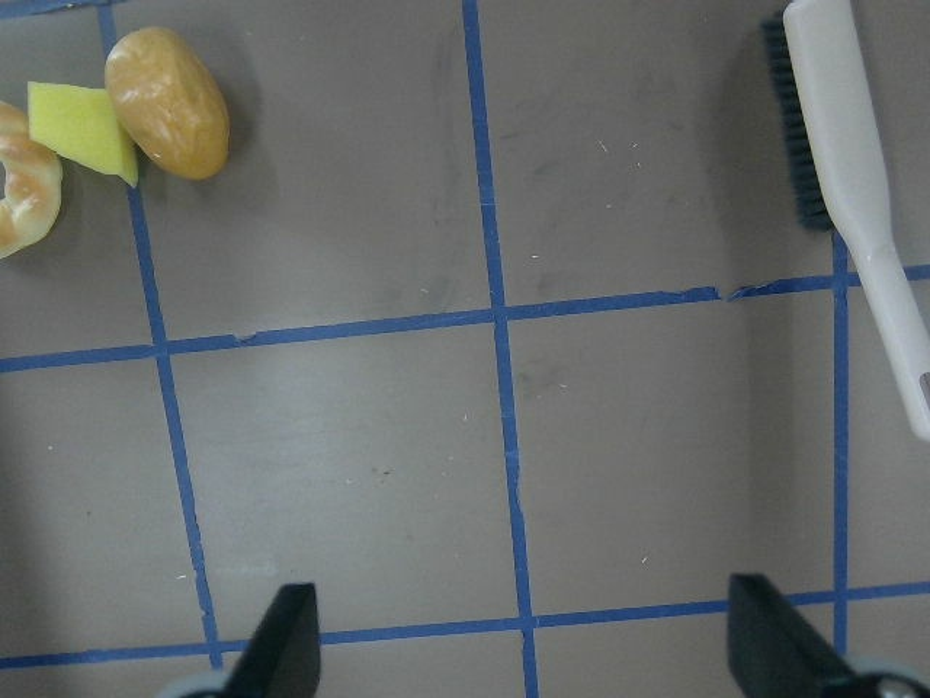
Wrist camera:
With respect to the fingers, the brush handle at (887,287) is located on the right.
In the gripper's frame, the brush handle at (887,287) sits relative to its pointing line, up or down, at seventy millimetres up.
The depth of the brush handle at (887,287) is four hundred three millimetres.
